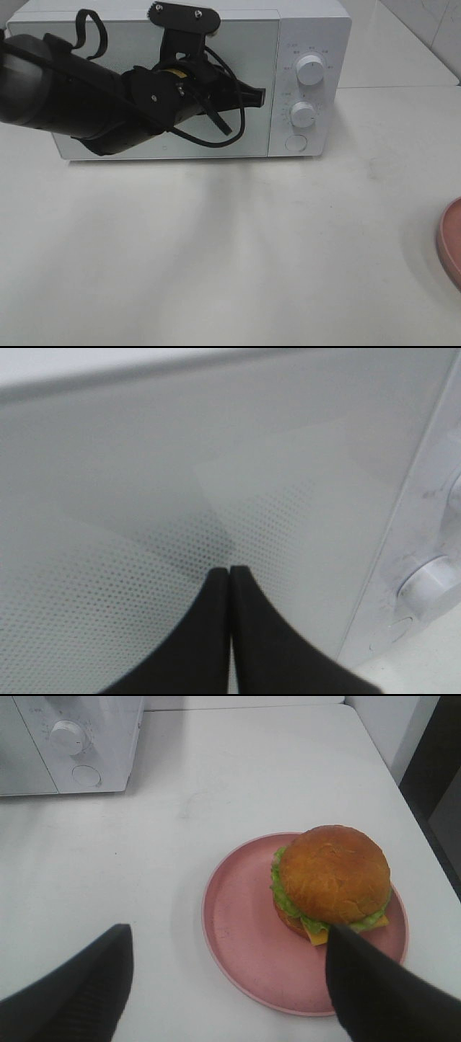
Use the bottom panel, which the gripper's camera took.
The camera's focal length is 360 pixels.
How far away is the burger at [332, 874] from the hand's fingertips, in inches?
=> 8.0 inches
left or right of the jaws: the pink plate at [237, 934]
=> right
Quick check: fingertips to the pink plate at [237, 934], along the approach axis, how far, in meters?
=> 0.220 meters
